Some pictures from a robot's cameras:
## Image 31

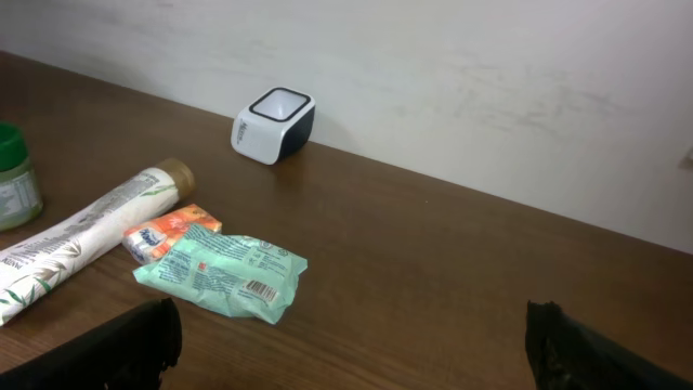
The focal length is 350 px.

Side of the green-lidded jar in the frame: left.
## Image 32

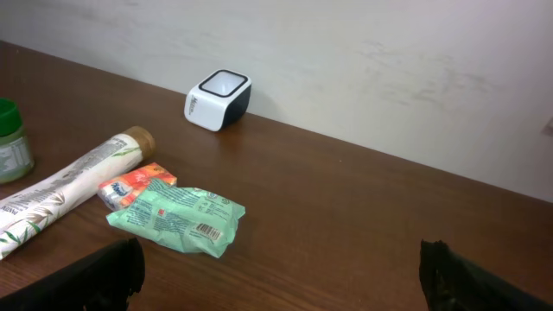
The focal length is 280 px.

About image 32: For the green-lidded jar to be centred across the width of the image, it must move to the right.
